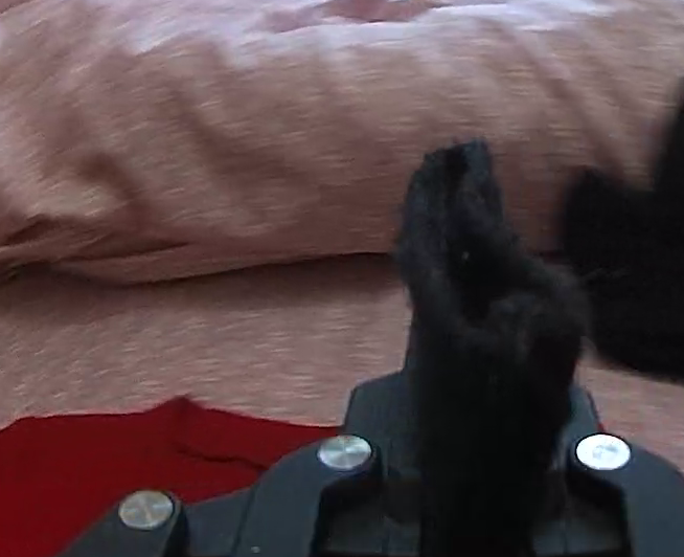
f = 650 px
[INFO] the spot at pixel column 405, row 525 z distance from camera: 3 inches
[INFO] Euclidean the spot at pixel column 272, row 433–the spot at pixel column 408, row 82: 10 inches
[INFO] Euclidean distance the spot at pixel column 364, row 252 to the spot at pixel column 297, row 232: 2 inches
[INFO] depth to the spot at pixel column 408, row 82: 17 inches
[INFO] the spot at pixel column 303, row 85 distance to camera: 17 inches
